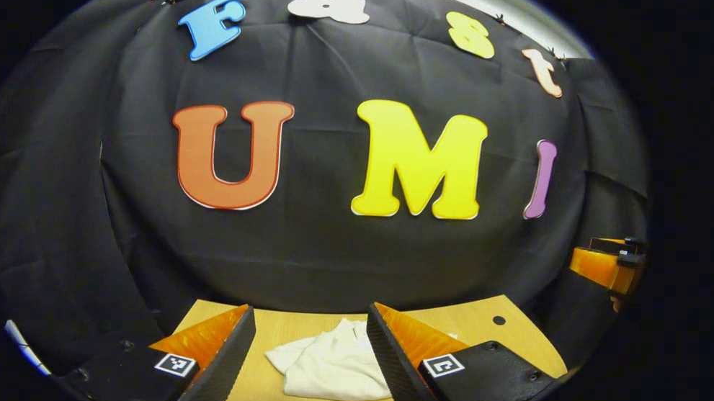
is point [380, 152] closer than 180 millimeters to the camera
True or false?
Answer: False
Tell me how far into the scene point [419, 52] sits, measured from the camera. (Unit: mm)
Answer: Approximately 275 millimeters
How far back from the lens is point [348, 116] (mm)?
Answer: Approximately 338 millimeters
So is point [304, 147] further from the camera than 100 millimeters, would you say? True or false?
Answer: True
